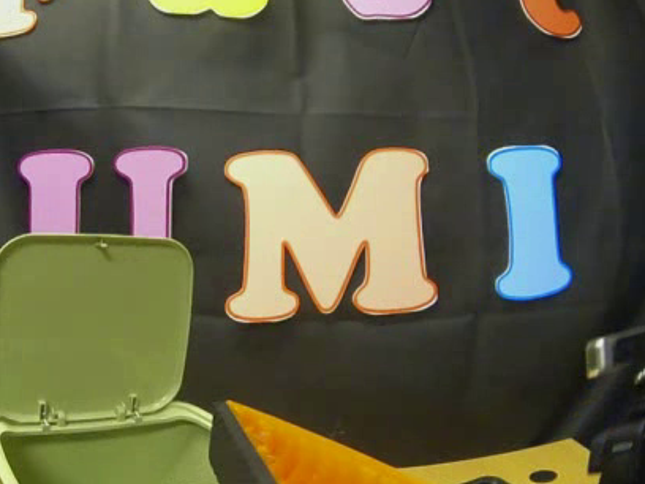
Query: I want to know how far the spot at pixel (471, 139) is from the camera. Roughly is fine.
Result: That's 85 centimetres.
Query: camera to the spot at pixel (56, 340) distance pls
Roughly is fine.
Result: About 37 centimetres from the camera.
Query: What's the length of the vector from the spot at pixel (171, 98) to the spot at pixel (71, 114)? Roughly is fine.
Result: It comes to 18 centimetres.
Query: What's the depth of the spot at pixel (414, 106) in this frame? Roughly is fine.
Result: Estimated at 85 centimetres.
